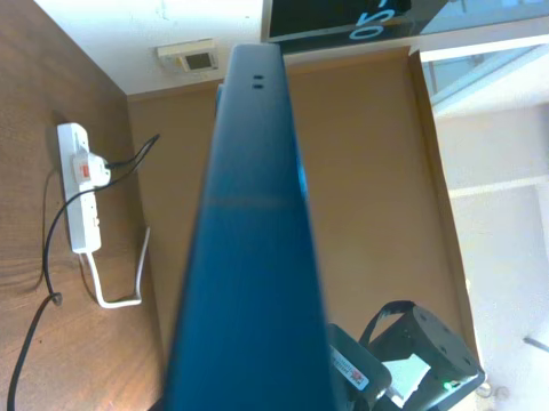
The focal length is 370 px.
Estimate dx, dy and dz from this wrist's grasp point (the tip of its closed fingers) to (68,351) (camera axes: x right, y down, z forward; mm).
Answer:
(-280, 168, 401)

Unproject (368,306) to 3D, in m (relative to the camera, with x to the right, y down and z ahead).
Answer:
(0.237, 0.256, 0.951)

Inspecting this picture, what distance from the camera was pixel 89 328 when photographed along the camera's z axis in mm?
570

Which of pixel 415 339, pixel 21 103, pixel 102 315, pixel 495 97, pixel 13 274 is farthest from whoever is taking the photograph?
pixel 495 97

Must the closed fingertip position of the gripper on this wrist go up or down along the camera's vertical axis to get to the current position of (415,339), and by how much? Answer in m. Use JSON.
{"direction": "down", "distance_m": 0.056}

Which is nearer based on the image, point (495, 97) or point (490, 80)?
point (490, 80)

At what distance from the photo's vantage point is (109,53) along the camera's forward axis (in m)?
0.746

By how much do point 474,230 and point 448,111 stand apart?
78.4 centimetres

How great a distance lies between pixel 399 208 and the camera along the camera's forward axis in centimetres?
96.6

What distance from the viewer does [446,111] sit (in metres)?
2.229

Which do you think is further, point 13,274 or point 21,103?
point 21,103

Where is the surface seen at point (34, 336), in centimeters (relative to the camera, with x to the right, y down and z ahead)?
(-28.8, 15.7, 42.7)

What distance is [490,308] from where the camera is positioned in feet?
7.911

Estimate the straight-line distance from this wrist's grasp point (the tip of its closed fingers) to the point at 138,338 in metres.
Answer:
0.778

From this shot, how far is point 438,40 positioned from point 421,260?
23.66 inches

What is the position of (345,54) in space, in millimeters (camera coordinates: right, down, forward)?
(189, -405, 1000)

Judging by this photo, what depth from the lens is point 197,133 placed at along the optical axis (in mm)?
985

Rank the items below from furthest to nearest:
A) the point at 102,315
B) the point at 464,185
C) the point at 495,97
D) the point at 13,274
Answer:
1. the point at 464,185
2. the point at 495,97
3. the point at 102,315
4. the point at 13,274

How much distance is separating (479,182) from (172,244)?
2040mm

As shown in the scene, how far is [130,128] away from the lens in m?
0.965

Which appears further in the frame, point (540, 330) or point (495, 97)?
point (540, 330)

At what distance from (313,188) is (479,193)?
6.282 ft

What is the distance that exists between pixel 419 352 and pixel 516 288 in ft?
8.654

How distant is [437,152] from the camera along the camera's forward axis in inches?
37.47

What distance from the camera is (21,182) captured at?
1.473 feet

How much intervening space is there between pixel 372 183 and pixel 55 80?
733 mm

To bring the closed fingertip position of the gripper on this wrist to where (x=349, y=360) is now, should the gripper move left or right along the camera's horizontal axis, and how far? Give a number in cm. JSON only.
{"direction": "right", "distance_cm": 4.4}
